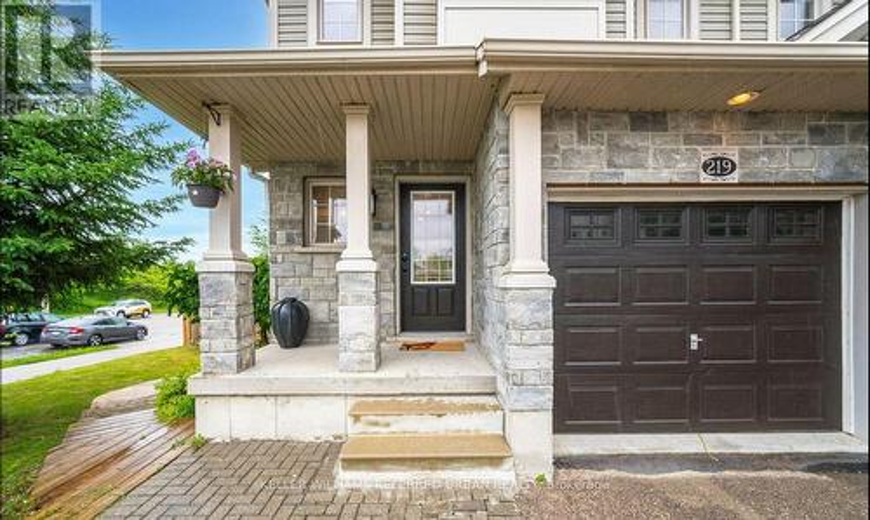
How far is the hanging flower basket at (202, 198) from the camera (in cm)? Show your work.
Edges: (187, 190), (222, 194)
Real size ≈ 28.8 cm
Apparent size = √((222 - 187)² + (194 - 190)²) = 35 px
Focal length ≈ 410 px
Depth = focal length · real size / apparent size = 410 · 28.8 / 35 = 337.4 cm
